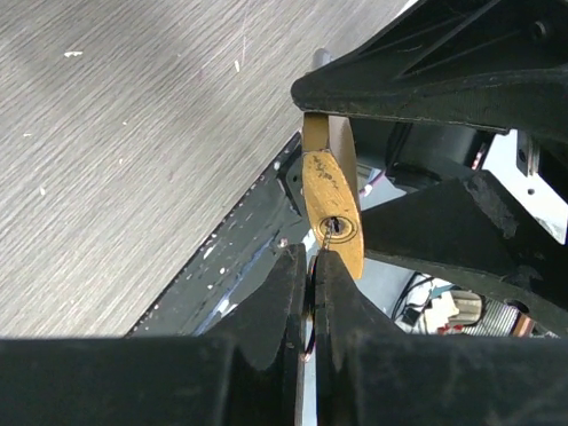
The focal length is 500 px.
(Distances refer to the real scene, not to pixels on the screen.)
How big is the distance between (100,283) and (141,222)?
0.153 feet

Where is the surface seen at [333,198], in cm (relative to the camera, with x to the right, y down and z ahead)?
(1.7, -0.5, 16.6)

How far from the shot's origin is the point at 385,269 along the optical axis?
2.345 ft

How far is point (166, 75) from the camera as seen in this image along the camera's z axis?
12.45 inches

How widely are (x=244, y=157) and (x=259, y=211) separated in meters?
0.058

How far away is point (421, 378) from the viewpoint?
0.032 m

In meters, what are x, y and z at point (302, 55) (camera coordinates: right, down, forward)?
(0.016, -0.134, 0.415)

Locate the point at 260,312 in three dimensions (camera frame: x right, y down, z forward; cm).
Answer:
(-0.4, 1.8, 9.1)

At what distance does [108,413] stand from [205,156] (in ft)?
1.120

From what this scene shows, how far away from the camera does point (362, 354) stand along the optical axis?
34 mm

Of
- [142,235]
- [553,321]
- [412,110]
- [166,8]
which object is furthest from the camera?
[142,235]

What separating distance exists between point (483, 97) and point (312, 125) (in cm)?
5.5

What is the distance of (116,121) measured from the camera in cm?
30.0

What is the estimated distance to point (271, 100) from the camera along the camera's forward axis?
403 millimetres

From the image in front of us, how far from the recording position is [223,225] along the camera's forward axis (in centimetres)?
40.8

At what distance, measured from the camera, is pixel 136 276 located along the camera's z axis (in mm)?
354

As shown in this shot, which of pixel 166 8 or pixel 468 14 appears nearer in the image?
pixel 468 14

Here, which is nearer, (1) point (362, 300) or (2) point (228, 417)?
(2) point (228, 417)

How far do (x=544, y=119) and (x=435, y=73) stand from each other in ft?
0.125

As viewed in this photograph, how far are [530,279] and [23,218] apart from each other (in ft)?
0.829

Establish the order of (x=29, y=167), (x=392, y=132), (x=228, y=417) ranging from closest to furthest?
(x=228, y=417) < (x=29, y=167) < (x=392, y=132)

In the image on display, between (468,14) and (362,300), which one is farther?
(468,14)

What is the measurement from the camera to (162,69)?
31.2 centimetres
